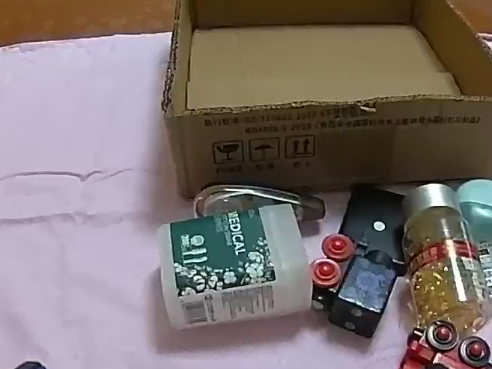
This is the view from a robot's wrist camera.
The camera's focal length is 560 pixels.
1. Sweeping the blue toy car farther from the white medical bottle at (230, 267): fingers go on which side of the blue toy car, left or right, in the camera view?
left
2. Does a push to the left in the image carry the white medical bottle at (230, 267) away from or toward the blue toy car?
away from
